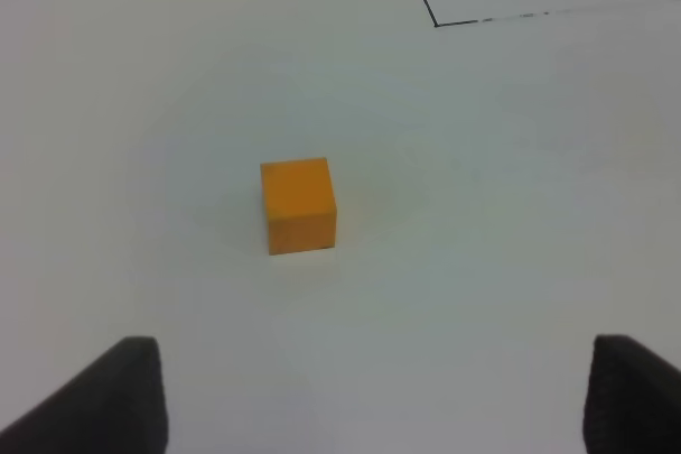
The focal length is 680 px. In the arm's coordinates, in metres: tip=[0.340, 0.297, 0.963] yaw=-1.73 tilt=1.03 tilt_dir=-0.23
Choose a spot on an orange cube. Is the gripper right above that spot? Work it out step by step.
Orange cube: pixel (299, 205)
Where the gripper would land: below the picture
Gap right in the picture ≈ -0.017 m
Gap up in the picture ≈ 0.165 m
Picture right, in the arm's axes = (cos(yaw), sin(yaw)) = (cos(-1.73), sin(-1.73)) = (-0.159, -0.987)
Picture up, in the arm's axes = (-sin(yaw), cos(yaw)) = (0.987, -0.159)
Move = gap right × picture right + gap up × picture up = -0.017 × (-0.159, -0.987) + 0.165 × (0.987, -0.159) = (0.166, -0.009) m
Goal = tip + move = (0.340, 0.297) + (0.166, -0.009) = (0.506, 0.288) m
Distance to move = √(0.166² + (-0.009)²) = 0.166 m
Lined up (within 0.02 m)? 0.166 ≥ 0.02, so no
